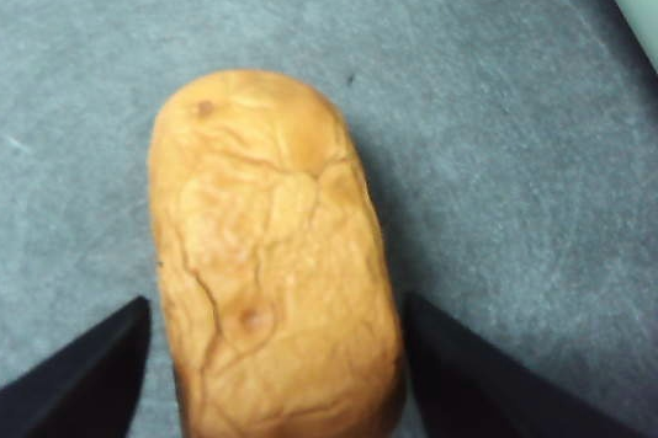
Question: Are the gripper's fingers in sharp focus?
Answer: No, the dark fingers at the bottom edges look blurry.

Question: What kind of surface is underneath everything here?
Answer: It is a flat, grey surface with a mottled look and a few light marks.

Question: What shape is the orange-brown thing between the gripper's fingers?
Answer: Oblong with rounded ends

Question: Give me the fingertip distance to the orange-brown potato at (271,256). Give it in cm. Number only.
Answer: 2.7

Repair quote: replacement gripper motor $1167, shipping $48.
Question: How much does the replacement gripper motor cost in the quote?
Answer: The replacement gripper motor costs $1167.

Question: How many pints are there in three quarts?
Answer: There are six pints in three quarts.

